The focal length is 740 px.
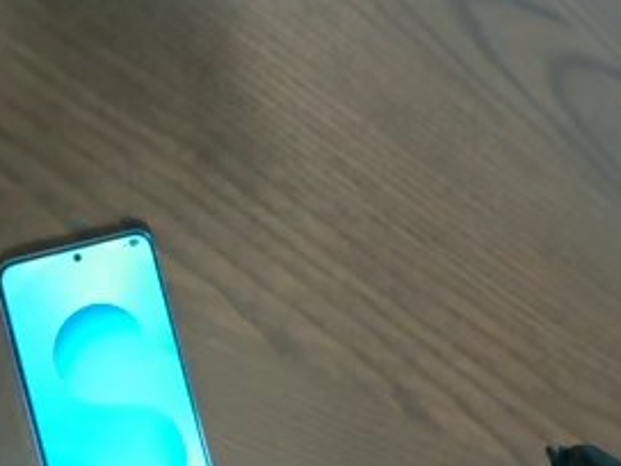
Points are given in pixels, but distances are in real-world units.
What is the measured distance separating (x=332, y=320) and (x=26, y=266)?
0.157m

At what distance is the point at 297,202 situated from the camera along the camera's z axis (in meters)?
0.377

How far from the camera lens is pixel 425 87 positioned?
1.431 feet

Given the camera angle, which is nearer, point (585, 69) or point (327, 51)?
point (327, 51)

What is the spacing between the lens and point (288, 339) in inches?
14.34

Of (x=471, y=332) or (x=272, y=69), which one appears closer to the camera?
(x=272, y=69)

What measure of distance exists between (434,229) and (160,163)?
0.545 feet

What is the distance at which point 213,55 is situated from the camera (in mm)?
360

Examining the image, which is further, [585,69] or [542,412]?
[585,69]

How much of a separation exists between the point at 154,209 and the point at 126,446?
10.5 cm

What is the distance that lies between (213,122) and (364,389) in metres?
0.155

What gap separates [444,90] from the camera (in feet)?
1.457

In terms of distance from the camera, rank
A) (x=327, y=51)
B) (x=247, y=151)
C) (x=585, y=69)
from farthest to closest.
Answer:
(x=585, y=69)
(x=327, y=51)
(x=247, y=151)

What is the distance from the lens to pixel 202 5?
361 millimetres

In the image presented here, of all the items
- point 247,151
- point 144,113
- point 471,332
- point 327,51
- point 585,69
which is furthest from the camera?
point 585,69

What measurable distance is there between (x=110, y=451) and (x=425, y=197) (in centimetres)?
22.1

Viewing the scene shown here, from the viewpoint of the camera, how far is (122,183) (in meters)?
0.326

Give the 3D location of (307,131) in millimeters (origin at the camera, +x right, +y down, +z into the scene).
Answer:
(-3, -53, 387)

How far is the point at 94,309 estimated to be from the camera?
11.93 inches

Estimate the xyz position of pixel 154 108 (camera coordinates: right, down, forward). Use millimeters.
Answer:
(-73, -58, 339)

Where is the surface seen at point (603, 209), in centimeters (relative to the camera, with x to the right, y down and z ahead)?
(18.8, -1.6, 51.0)

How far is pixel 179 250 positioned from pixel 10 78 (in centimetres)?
10.6

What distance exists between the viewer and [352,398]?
1.249ft
